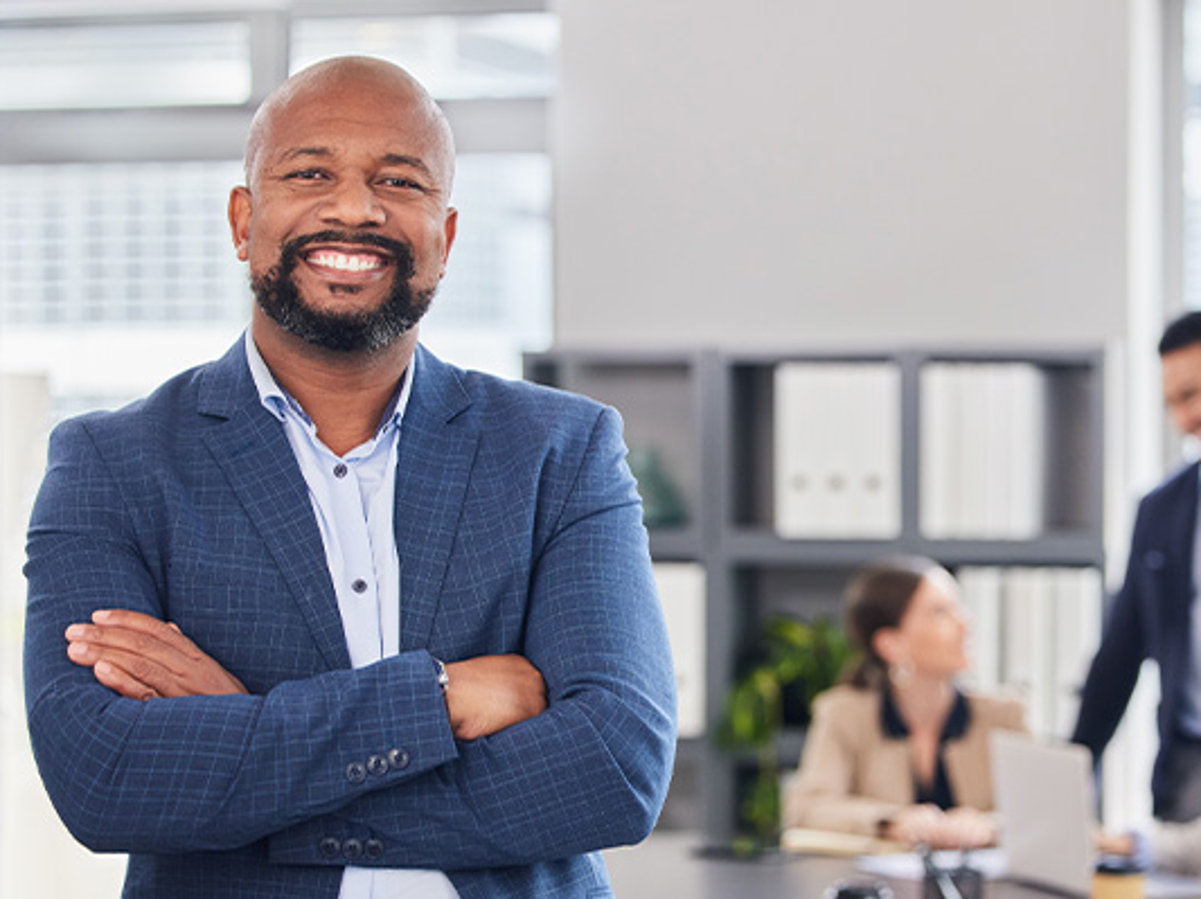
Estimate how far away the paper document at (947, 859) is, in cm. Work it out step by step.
Opposite edges: (855, 864), (1007, 864)
Real size ~ 28.5 cm
Size in the image = 1007 - 855 = 152 px
Focal length ~ 1770 px
Distance = focal length * real size / size in the image = 1770 * 28.5 / 152 = 331.9 cm
